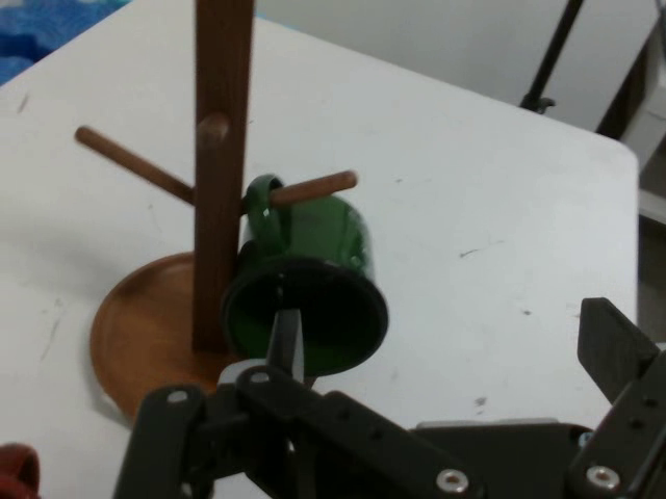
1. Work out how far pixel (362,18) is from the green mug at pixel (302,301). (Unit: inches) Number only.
31.3
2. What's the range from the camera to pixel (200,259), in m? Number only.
0.331
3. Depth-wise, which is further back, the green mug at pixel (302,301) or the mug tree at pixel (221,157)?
green mug
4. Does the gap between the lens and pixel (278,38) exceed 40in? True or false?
False.
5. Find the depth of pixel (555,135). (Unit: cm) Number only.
67.8
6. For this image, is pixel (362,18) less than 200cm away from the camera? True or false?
True.
